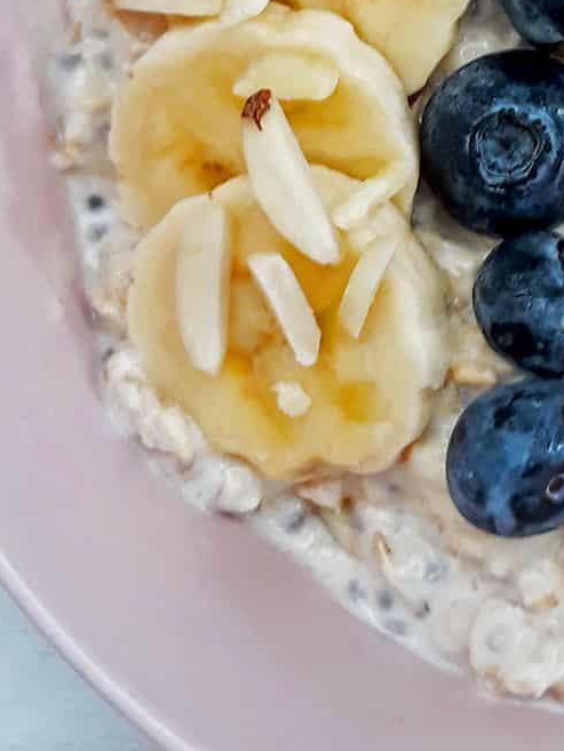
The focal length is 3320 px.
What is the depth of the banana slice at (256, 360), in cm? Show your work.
Opposite edges: (126, 326), (444, 326)
Actual span ≈ 3.1 cm
Span in pixels = 444 - 126 = 318 px
Depth = focal length · actual span / span in pixels = 3320 · 3.1 / 318 = 32.4 cm
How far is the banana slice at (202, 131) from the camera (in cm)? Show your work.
Opposite edges: (109, 136), (406, 98)
Actual span ≈ 2.9 cm
Span in pixels = √((406 - 109)² + (136 - 98)²) = 299 px
Depth = focal length · actual span / span in pixels = 3320 · 2.9 / 299 = 32.2 cm
